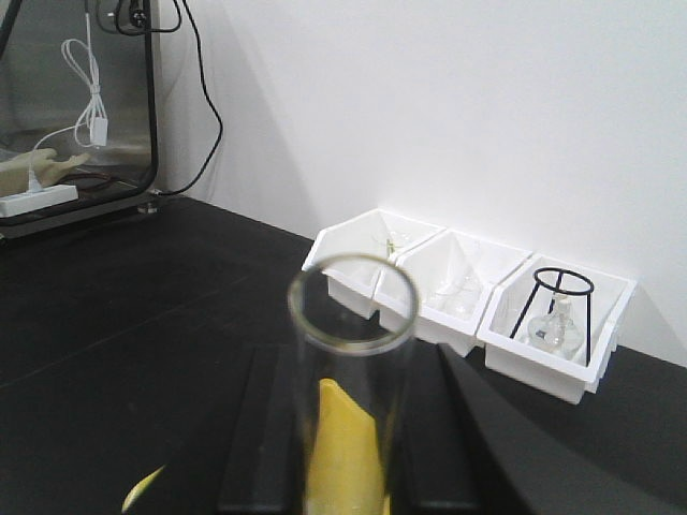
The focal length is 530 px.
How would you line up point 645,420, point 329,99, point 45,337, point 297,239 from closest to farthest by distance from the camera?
point 645,420, point 45,337, point 329,99, point 297,239

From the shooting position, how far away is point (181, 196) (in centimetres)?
138.3

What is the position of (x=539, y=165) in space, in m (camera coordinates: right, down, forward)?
(0.309, -0.120, 0.857)

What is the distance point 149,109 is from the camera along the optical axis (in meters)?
1.167

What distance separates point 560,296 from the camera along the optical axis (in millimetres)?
759

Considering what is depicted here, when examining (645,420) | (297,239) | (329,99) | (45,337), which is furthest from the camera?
(297,239)

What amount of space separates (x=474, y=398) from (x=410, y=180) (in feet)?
3.027

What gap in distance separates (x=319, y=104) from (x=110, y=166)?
48.2 centimetres

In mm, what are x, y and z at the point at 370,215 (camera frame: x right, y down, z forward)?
(48, -49, 1018)

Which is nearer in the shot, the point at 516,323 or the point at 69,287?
the point at 516,323

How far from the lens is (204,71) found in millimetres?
1225

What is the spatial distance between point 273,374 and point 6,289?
94.9 cm

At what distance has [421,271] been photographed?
884 mm

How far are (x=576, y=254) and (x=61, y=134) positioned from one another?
0.996m

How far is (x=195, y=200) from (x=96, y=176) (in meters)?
0.268

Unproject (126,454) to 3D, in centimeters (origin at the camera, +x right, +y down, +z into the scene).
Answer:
(-23.2, 22.7, 56.7)

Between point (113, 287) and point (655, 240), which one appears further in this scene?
point (113, 287)

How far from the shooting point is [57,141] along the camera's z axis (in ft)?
3.544

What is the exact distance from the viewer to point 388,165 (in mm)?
1017

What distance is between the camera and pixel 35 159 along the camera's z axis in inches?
42.09

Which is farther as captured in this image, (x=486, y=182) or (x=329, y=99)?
(x=329, y=99)

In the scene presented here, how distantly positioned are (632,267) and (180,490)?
0.875 meters

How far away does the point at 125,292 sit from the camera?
35.24 inches
